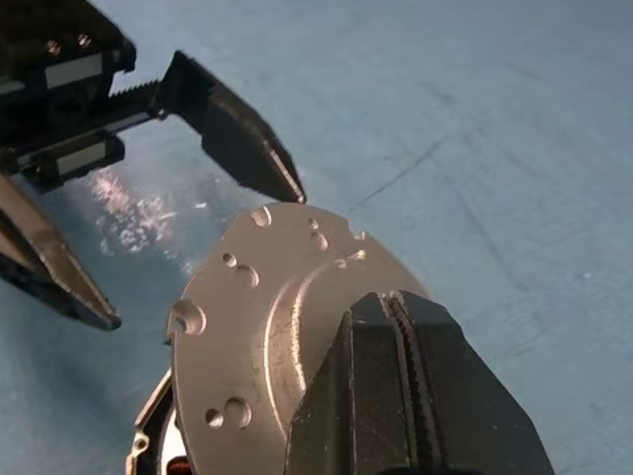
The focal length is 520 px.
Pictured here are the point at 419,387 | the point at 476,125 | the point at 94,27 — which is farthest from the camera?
the point at 476,125

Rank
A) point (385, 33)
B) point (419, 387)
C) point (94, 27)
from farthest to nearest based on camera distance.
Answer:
point (385, 33), point (94, 27), point (419, 387)

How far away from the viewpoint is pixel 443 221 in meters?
0.242

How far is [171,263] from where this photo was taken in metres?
0.222

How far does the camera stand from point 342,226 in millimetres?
130

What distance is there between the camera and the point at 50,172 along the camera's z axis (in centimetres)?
18.1

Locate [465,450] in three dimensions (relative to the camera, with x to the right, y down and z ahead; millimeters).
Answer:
(18, 25, 61)

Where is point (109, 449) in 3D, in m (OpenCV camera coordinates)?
(-0.068, 0.069, 0.170)

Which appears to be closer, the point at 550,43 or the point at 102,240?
the point at 102,240

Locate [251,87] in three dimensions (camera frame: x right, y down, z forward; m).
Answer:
(-0.039, -0.090, 0.318)

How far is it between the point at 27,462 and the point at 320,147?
19.1 cm

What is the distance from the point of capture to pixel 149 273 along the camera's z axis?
0.220 meters

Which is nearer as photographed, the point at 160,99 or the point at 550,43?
the point at 160,99

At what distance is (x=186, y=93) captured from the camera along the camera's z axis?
0.200m

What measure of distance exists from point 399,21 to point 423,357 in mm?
357

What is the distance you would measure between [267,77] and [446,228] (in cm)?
15.8

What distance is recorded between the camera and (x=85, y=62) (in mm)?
170

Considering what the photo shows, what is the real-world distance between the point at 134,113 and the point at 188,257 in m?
0.063

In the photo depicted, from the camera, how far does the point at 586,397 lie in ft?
0.605

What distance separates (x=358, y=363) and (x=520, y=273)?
171 mm

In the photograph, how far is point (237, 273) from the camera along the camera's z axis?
0.362ft

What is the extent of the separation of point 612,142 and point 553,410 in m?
0.181

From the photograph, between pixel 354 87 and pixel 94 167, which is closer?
pixel 94 167
